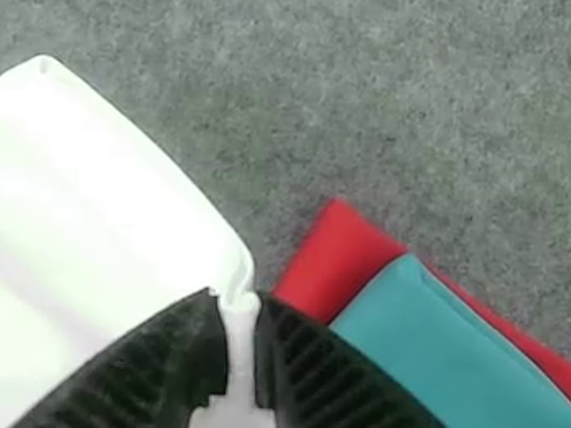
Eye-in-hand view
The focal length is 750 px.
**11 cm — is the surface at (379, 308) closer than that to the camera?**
no

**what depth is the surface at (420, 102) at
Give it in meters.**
0.278 m

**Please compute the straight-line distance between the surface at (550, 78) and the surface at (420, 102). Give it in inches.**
2.2 in

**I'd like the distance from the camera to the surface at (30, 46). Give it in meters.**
0.242 m

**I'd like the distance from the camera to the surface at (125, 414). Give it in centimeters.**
10.1 cm

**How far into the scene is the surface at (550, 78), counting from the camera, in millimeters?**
292 mm

